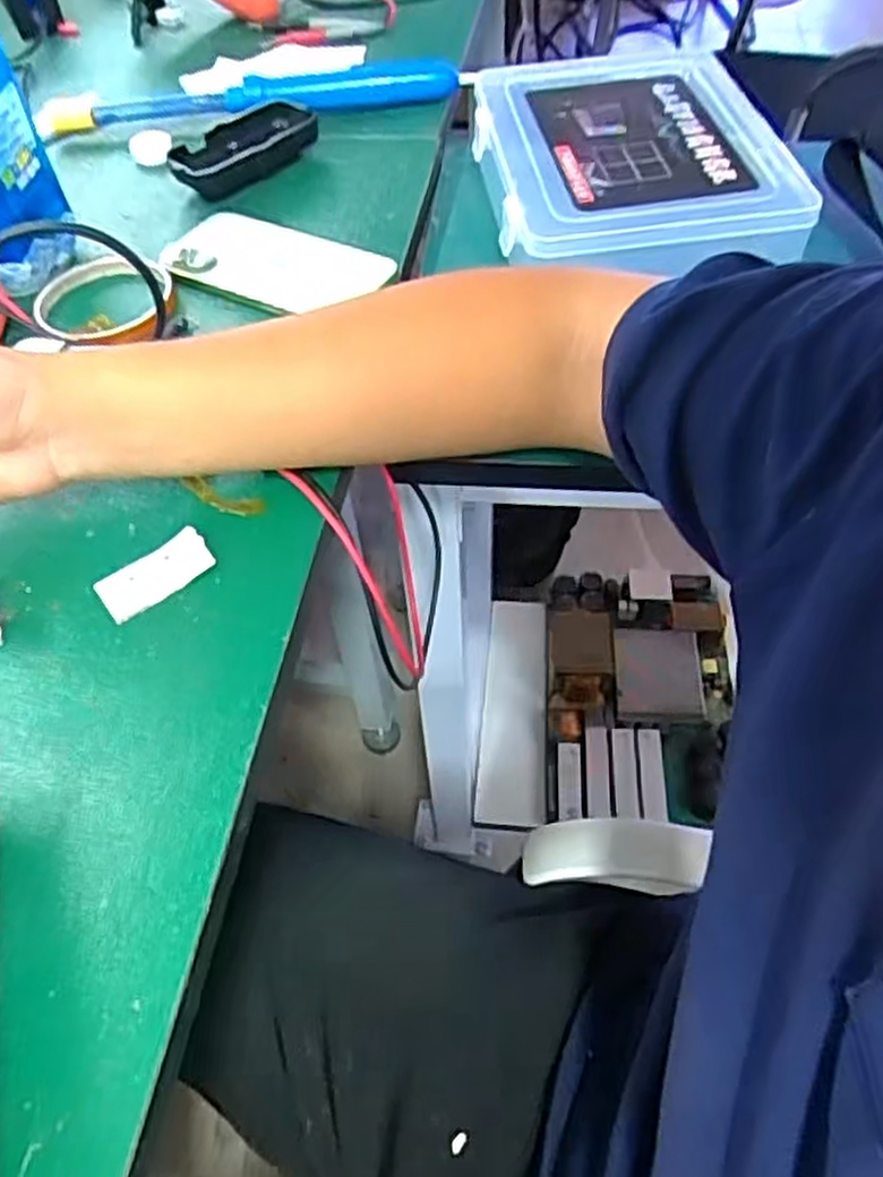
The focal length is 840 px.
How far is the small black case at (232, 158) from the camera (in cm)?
60.5
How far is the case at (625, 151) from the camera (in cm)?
53.4
